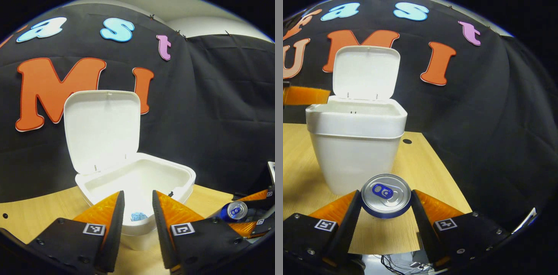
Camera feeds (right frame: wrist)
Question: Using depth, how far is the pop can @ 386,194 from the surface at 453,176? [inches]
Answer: About 33.8 inches.

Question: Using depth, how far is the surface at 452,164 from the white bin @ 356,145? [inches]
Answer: About 31.2 inches.

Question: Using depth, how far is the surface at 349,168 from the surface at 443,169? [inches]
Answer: About 17.1 inches.

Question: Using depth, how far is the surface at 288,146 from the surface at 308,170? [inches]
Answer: About 9.5 inches.

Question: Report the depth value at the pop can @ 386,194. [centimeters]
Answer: About 11.5 centimeters.

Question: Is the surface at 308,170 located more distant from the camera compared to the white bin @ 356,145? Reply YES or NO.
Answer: YES.

